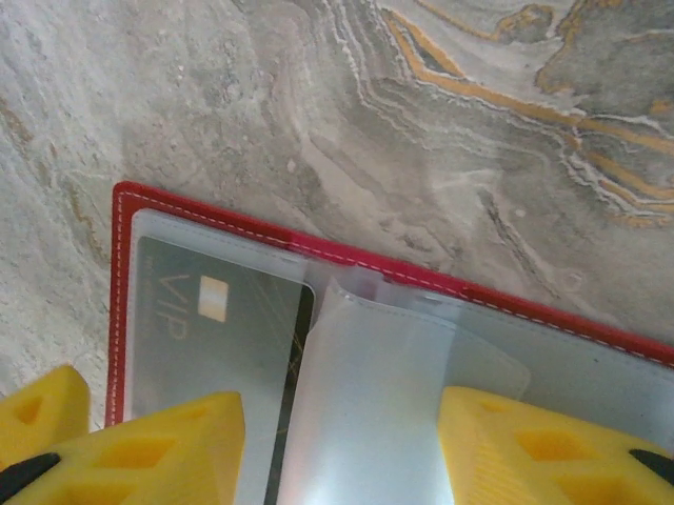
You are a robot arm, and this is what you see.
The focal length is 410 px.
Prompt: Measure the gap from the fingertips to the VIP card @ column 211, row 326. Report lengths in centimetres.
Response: 4.1 cm from the fingertips.

